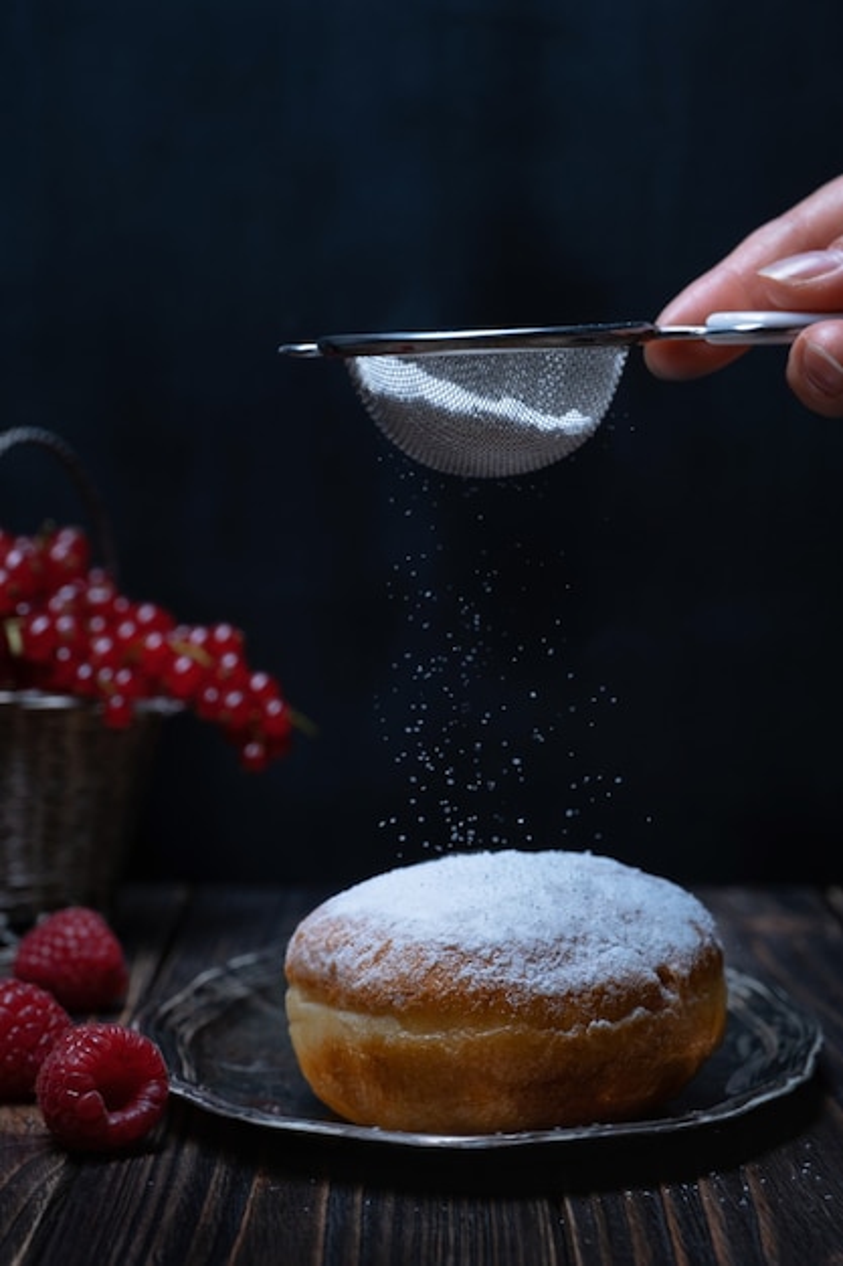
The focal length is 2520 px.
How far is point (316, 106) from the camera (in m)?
0.748
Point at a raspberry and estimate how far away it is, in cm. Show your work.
Position in the image: (102, 1087)
Opposite edges: (47, 1127), (156, 1046)
Apparent size = √((156 - 47)² + (1127 - 1046)²) = 136 px
Physical size ≈ 2.7 cm
Distance = focal length × physical size / apparent size = 2520 × 2.7 / 136 = 50.0 cm
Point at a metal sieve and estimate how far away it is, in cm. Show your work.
Position in the image: (510, 385)
Opposite edges: (284, 352), (833, 316)
Apparent size = √((833 - 284)² + (352 - 316)²) = 550 px
Physical size ≈ 12.1 cm
Distance = focal length × physical size / apparent size = 2520 × 12.1 / 550 = 55.4 cm
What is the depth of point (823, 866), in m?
0.774
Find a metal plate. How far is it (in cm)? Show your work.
Position in the image: (277, 1097)
Opposite edges: (138, 1024), (811, 1072)
Apparent size = √((811 - 138)² + (1072 - 1024)²) = 675 px
Physical size ≈ 14.8 cm
Distance = focal length × physical size / apparent size = 2520 × 14.8 / 675 = 55.3 cm
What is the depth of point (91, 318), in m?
0.757
